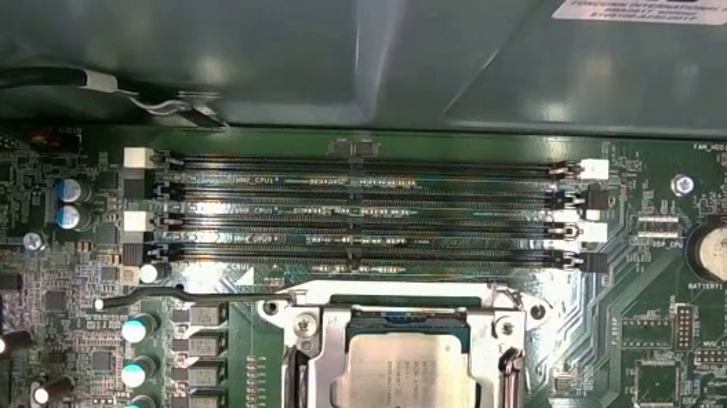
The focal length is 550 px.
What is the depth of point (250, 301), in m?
0.191
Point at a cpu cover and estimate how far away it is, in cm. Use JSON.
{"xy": [324, 372], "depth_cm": 18.6}
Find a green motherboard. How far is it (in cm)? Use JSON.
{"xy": [621, 343], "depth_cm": 19.6}
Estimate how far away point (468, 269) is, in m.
0.193
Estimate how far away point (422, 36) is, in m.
0.102
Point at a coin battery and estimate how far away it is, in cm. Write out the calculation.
Location: (724, 248)
Endpoints: (722, 223), (722, 281)
Size in the image = 281 - 223 = 58 px
Physical size ~ 2.0 cm
Distance from the camera = focal length * physical size / size in the image = 550 * 2.0 / 58 = 19.0 cm
